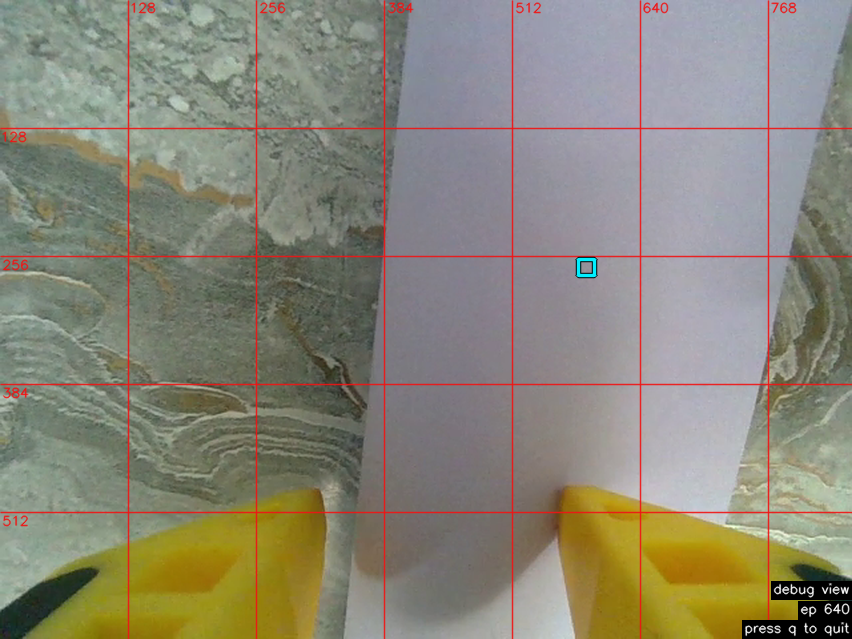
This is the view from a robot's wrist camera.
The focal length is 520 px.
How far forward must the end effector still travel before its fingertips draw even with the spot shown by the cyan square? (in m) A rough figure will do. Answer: 0.02
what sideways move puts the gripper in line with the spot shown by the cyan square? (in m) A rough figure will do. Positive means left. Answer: -0.03
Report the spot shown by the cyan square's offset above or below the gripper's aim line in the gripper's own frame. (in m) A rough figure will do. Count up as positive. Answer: 0.04
